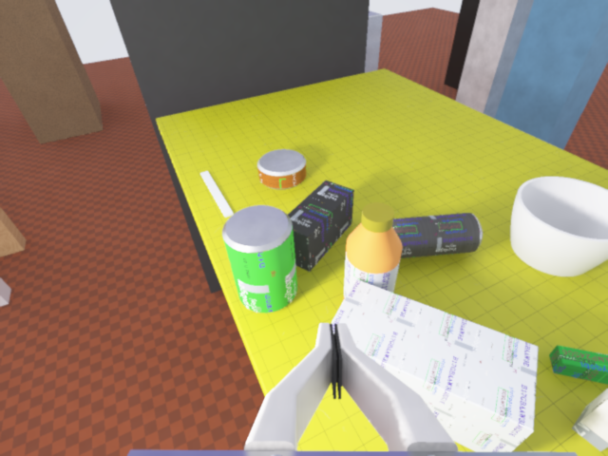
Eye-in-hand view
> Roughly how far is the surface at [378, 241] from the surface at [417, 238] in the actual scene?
12.7 centimetres
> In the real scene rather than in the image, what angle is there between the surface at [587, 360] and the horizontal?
0 degrees
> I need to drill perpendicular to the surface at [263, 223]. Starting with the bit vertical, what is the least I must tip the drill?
0 degrees
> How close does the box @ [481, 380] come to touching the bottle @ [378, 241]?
0.5 centimetres
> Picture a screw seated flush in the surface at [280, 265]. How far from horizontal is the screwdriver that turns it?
0 degrees
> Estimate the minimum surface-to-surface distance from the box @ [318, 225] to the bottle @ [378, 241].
5.6 centimetres
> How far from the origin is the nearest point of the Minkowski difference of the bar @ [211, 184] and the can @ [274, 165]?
7.1 centimetres
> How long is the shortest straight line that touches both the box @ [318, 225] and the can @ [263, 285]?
1.5 centimetres
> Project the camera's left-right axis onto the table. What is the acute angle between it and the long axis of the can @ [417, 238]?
4 degrees
